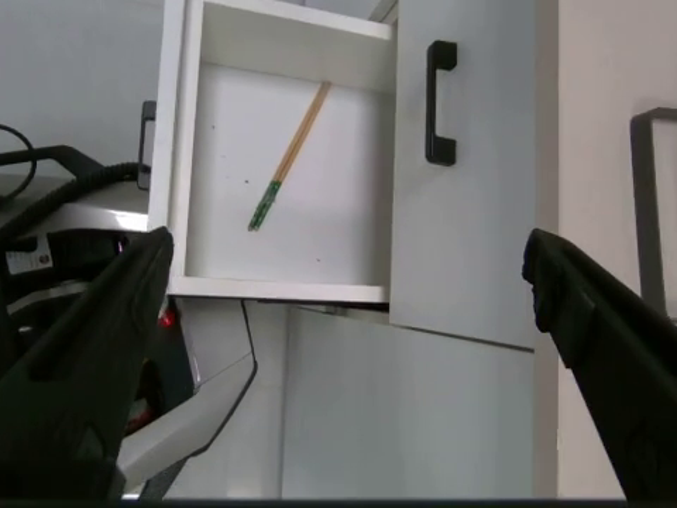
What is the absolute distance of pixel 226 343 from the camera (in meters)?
0.714

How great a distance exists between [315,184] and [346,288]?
19.8cm

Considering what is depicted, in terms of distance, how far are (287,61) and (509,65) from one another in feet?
1.170

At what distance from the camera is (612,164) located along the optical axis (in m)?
0.256

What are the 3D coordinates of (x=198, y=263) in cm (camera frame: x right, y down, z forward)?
(-18.4, 1.2, 58.6)

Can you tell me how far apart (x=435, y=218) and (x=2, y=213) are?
62.0 cm

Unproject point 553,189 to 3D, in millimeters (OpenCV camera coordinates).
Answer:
(115, -34, 247)

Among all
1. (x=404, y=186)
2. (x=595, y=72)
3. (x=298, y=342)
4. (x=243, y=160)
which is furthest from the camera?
(x=298, y=342)

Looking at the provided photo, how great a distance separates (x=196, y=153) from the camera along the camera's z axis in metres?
0.594

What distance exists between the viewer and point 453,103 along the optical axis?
376 mm

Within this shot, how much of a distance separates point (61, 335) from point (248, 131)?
56.9 centimetres

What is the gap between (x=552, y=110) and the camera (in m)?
0.250

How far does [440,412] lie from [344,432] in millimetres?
242

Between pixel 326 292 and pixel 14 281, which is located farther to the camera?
pixel 14 281

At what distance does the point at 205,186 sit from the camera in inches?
23.39

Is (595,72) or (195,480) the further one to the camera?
(195,480)

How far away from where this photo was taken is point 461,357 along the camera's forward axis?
0.340m

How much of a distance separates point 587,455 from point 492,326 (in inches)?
3.69

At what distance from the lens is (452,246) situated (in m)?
0.366

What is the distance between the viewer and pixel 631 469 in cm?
8.2

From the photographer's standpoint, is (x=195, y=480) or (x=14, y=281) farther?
(x=195, y=480)

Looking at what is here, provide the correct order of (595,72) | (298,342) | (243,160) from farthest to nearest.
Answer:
(298,342) → (243,160) → (595,72)

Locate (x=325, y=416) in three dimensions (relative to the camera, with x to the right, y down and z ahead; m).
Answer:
(-0.020, 0.235, 0.650)
